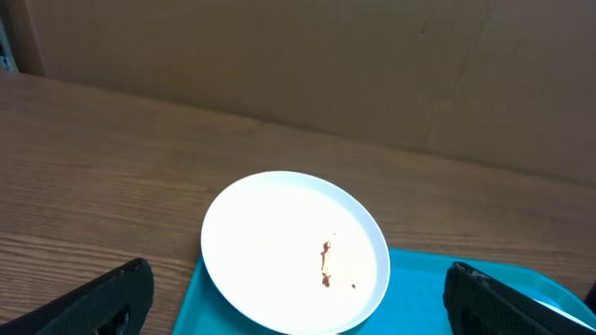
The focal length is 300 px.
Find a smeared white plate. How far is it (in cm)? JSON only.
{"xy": [282, 212], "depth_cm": 34.1}
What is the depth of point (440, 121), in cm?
60.3
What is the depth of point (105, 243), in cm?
28.5
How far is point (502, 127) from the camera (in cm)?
61.0
